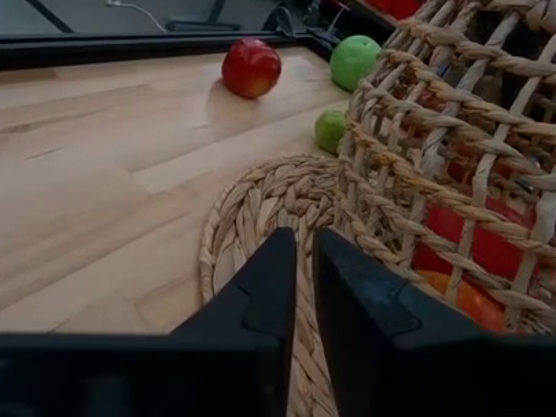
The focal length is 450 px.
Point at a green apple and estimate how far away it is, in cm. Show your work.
Pixel: (354, 55)
Edges: (335, 82), (369, 38)
Size in pixels = √((369 − 335)² + (82 − 38)²) = 56 px
Real size ≈ 8.3 cm
Distance from the camera = focal length × real size / size in pixels = 450 × 8.3 / 56 = 66.7 cm
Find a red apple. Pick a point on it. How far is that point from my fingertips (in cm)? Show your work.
Where the fingertips would meet: at (309, 251), depth ≈ 11.0 cm
Red apple: at (251, 65), depth ≈ 47.9 cm
Ahead = object depth − fingertip depth = 47.9 − 11.0 = 36.9 cm
Right of the fingertips ≈ -2.8 cm
Down from the fingertips ≈ -13.6 cm
Straight-line distance = √(ahead² + right² + down²) = √(36.9² + (-2.8)² + (-13.6)²) = 39.4 cm
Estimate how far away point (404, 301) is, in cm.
6.9
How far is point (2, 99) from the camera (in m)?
0.312
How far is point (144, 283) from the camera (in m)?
0.249
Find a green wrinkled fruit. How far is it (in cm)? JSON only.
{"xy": [330, 128], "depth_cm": 47.7}
